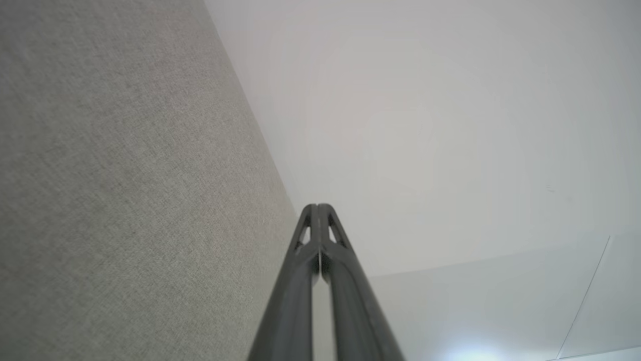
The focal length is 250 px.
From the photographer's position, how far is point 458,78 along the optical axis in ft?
1.703

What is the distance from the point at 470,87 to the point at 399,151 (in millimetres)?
201

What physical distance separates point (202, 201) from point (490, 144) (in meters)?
0.633

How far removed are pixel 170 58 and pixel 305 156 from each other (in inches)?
16.82

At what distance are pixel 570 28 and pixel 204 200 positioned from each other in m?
0.688

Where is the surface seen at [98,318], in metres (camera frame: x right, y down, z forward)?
(-0.123, 0.082, 0.132)

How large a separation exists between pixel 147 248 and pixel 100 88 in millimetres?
110

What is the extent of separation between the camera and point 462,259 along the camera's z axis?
79.3cm

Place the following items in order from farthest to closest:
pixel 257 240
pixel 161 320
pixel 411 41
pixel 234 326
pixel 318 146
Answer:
pixel 318 146
pixel 411 41
pixel 257 240
pixel 234 326
pixel 161 320

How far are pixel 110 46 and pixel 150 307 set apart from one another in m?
0.183

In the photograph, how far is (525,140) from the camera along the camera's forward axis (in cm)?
56.8

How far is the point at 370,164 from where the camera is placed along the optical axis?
63.9cm

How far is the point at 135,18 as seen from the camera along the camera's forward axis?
7.83 inches

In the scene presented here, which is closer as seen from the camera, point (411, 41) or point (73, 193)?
point (73, 193)

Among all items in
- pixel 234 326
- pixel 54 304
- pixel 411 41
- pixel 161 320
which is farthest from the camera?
pixel 411 41

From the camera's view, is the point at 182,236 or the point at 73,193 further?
the point at 182,236

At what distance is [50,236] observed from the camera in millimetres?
119

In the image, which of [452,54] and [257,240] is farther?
[452,54]

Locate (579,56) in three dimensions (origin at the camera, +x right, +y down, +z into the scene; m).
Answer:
(0.517, -0.227, 0.464)

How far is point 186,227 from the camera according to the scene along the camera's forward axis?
0.655 feet

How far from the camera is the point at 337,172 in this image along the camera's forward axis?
658 millimetres

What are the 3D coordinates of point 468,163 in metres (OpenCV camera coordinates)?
(0.373, -0.019, 0.616)

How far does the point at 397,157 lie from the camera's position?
2.044ft
